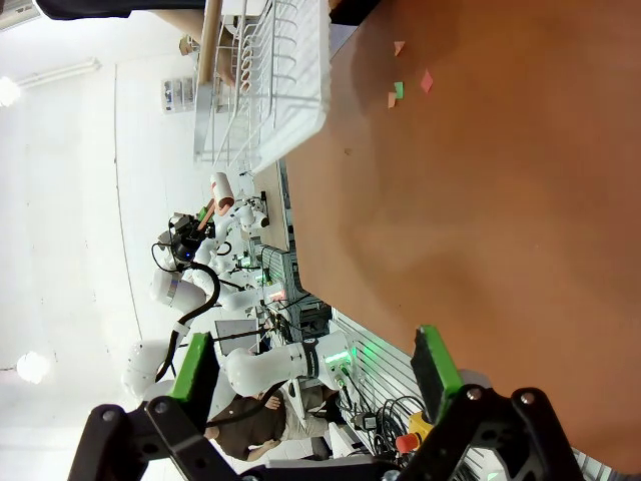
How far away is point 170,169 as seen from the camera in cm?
376.4

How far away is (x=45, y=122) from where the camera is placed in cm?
316.2

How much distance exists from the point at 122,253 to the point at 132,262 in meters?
0.152

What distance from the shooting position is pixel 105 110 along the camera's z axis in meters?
3.431

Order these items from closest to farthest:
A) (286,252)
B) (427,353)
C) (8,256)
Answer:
1. (427,353)
2. (286,252)
3. (8,256)

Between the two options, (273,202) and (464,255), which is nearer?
(464,255)

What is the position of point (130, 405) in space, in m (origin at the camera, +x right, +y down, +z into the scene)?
(-2.243, 1.856, 3.582)

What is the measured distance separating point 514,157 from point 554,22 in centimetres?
14.9

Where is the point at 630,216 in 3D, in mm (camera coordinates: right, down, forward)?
(243, -24, 210)

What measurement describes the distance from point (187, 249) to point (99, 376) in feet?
11.754

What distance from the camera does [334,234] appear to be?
36.50 inches

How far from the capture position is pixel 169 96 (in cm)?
370.4

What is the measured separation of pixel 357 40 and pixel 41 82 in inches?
177.10

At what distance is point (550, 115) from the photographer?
10.78 inches

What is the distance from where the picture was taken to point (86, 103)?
10.949 feet

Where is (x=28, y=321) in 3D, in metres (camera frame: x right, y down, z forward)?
(-3.373, 0.848, 3.144)

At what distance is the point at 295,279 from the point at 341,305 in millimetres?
1305

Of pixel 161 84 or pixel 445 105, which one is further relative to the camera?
pixel 161 84

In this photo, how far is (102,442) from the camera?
0.243ft

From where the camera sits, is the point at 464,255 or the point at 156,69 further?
the point at 156,69

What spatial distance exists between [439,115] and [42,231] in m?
4.286

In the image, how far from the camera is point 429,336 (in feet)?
0.421

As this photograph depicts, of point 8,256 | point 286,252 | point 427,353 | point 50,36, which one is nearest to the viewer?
point 427,353
